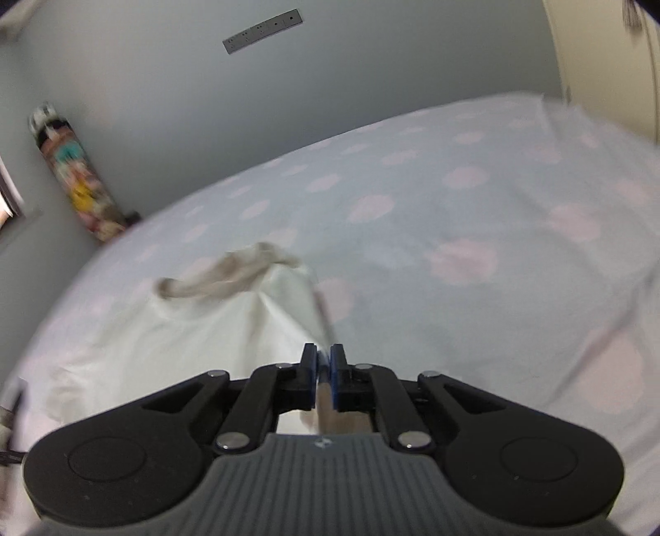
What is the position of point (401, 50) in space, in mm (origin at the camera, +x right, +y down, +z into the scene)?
(348, -1033, 1060)

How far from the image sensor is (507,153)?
0.459 metres

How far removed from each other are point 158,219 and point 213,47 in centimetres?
87.7

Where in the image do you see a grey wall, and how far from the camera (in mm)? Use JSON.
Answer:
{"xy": [372, 74], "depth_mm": 1143}

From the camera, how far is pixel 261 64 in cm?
112.9

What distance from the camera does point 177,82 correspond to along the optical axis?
1164 mm

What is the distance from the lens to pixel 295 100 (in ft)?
4.056

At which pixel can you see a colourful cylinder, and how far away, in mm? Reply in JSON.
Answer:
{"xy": [79, 178], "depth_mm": 1344}

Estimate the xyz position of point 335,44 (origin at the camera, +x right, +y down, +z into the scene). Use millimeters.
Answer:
(51, -1043, 1062)

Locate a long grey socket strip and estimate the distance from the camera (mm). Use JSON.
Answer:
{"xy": [261, 31], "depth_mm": 1029}

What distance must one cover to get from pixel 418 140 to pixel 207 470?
2.404 feet

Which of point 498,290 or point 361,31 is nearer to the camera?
point 498,290

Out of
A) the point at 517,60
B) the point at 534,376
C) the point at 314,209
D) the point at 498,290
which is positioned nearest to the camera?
the point at 534,376

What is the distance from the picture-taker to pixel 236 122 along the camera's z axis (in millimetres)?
1307

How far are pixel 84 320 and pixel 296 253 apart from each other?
63.7 cm

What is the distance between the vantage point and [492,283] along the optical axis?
28.3 centimetres

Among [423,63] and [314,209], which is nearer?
[314,209]

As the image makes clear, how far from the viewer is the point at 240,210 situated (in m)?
0.694

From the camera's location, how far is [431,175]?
494mm

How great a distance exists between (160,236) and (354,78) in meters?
1.058
